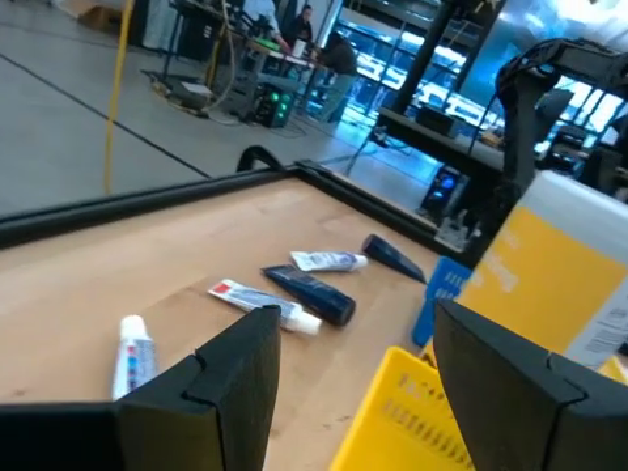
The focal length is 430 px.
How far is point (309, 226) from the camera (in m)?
0.611
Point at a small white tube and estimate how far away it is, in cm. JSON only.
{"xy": [135, 370], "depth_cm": 25.6}
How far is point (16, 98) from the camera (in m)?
2.854
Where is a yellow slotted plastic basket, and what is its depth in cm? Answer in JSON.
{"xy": [403, 437], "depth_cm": 31.6}
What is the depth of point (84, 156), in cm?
249.2
